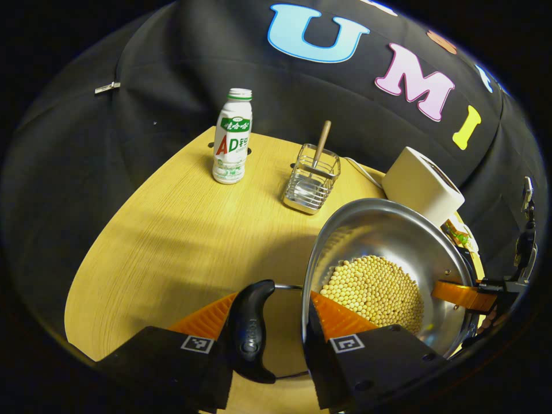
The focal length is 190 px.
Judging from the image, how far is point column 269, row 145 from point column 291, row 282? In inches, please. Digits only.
17.1
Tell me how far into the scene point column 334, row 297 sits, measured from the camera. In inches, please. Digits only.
6.7
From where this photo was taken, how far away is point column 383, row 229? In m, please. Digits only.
0.218
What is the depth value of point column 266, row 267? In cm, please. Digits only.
24.3
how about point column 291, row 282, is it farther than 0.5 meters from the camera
No.
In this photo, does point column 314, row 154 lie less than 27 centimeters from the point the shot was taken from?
No.
